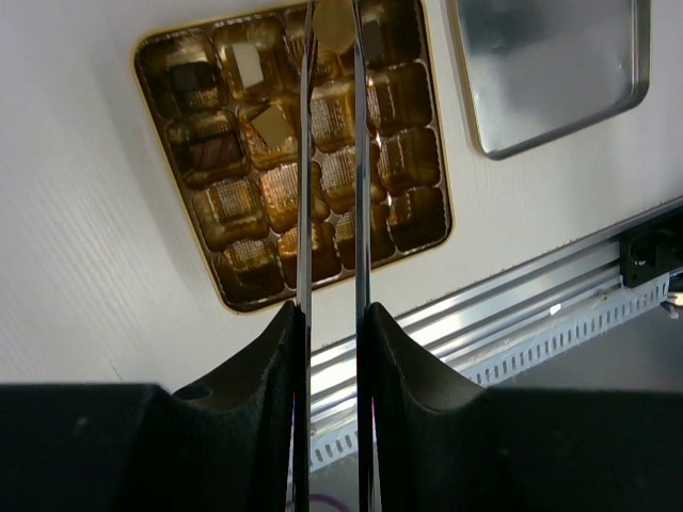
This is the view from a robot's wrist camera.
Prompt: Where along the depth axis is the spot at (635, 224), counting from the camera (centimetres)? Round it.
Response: 45cm

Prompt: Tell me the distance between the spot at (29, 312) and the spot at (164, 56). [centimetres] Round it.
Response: 21cm

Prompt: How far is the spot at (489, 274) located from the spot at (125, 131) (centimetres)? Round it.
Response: 34cm

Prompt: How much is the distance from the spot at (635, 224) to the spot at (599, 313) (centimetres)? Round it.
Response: 11cm

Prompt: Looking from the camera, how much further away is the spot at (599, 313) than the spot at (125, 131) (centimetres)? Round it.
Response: 20cm

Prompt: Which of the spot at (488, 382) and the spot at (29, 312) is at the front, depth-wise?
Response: the spot at (29, 312)

